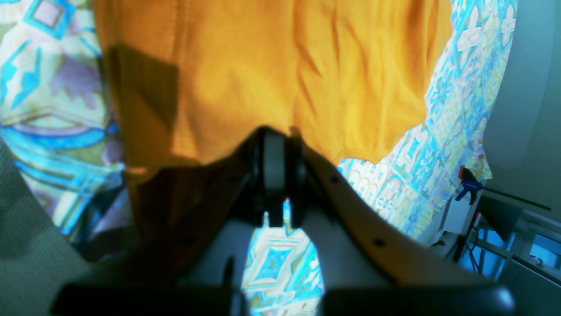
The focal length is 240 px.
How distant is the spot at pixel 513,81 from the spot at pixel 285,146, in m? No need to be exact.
about 0.73 meters
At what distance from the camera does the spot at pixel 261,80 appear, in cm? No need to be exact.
about 10 centimeters
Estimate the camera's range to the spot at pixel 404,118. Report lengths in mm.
about 212 millimeters
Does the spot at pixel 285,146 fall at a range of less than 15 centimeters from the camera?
yes
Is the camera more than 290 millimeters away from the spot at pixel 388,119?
no
